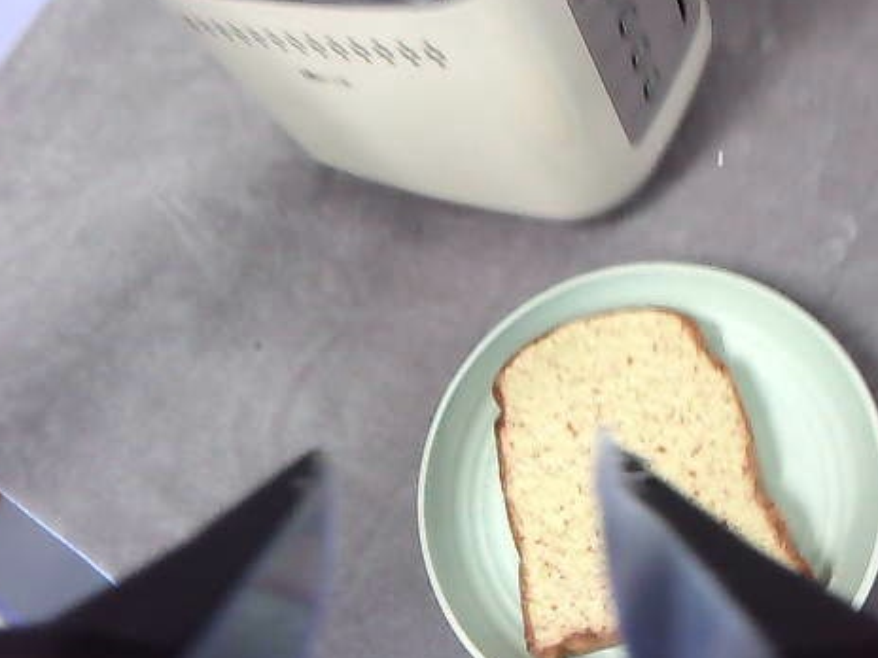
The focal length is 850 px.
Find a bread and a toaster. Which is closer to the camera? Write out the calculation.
Bread: at (632, 373), depth ≈ 39.1 cm
Toaster: at (474, 27), depth ≈ 33.0 cm
Comparison: 33.0 < 39.1
Answer: toaster
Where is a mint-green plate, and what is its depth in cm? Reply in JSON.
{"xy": [818, 430], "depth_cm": 36.2}
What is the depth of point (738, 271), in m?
0.416
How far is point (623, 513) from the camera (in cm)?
11.4
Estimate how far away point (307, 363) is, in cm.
49.8
